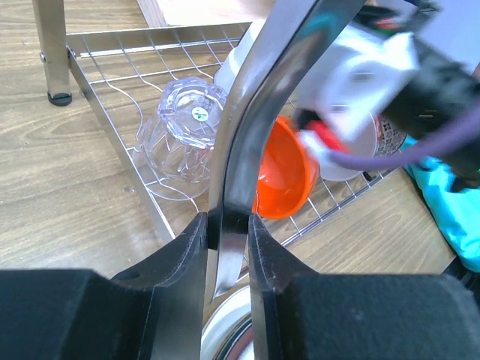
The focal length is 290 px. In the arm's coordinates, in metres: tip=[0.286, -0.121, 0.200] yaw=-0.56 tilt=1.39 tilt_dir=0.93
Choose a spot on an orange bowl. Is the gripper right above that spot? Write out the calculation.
Orange bowl: at (289, 172)
Where the gripper would land: (229, 220)
Error right in the image ≈ 0.095 m
Error up in the image ≈ 0.096 m
Image right, in the arm's axes = (cos(yaw), sin(yaw)) = (cos(-0.56), sin(-0.56)) = (0.847, -0.531)
Image up, in the arm's axes = (-sin(yaw), cos(yaw)) = (0.531, 0.847)
Move = error right × image right + error up × image up = 0.095 × (0.847, -0.531) + 0.096 × (0.531, 0.847) = (0.131, 0.031) m
New position = tip + move = (0.286, -0.121) + (0.131, 0.031) = (0.417, -0.090) m
Distance to move = √(0.131² + 0.031²) = 0.135 m
Lined up (within 0.02 m)? 0.135 ≥ 0.02, so no
